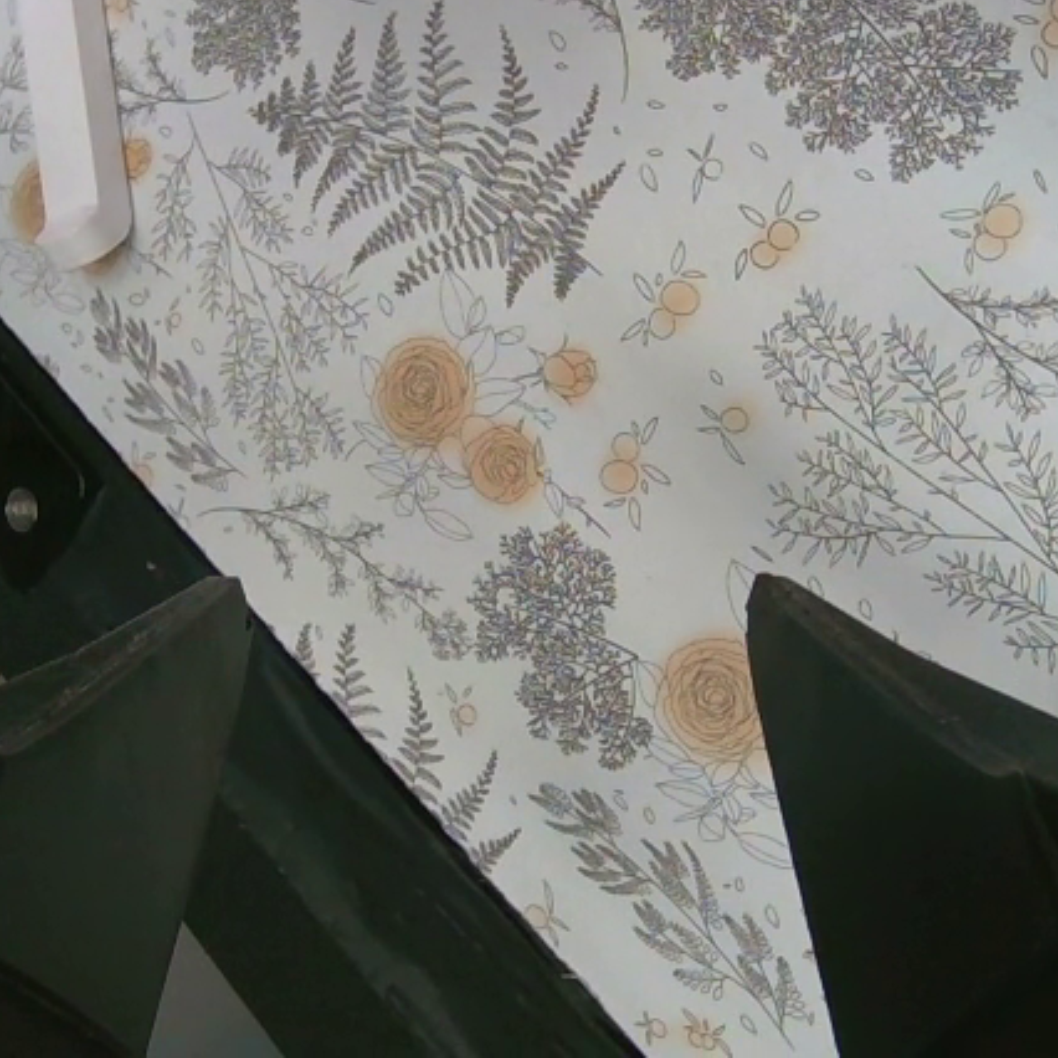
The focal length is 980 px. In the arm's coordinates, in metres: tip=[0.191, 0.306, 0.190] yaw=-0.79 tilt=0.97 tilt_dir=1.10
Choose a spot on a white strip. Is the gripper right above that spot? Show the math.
White strip: pixel (70, 68)
Going straight down, the gripper lands at: (739, 546)
Offset right in the image: about -0.266 m
Offset up in the image: about 0.193 m
Image right, in the arm's axes = (cos(yaw), sin(yaw)) = (cos(-0.79), sin(-0.79)) = (0.704, -0.710)
Image up, in the arm's axes = (-sin(yaw), cos(yaw)) = (0.710, 0.704)
Move = offset right * image right + offset up * image up = -0.266 * (0.704, -0.710) + 0.193 * (0.710, 0.704) = (-0.050, 0.325) m
Target = tip + move = (0.191, 0.306) + (-0.050, 0.325) = (0.141, 0.631) m
Length of the move = sqrt((-0.050)^2 + 0.325^2) = 0.329 m
Lined up (within 0.02 m)? 0.329 >= 0.02, so no
